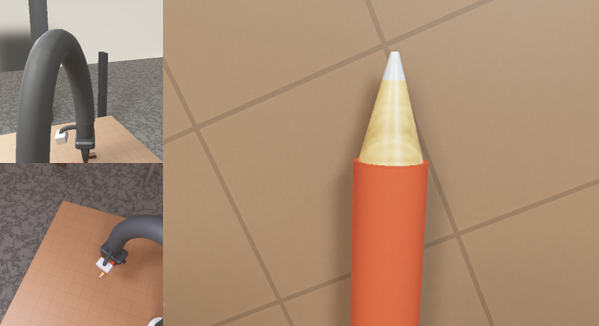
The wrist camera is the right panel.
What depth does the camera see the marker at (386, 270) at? approximately 8.6 centimeters
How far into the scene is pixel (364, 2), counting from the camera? approximately 9.3 centimeters
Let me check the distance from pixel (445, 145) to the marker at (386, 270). approximately 3.1 centimeters
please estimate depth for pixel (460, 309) approximately 10.4 centimeters
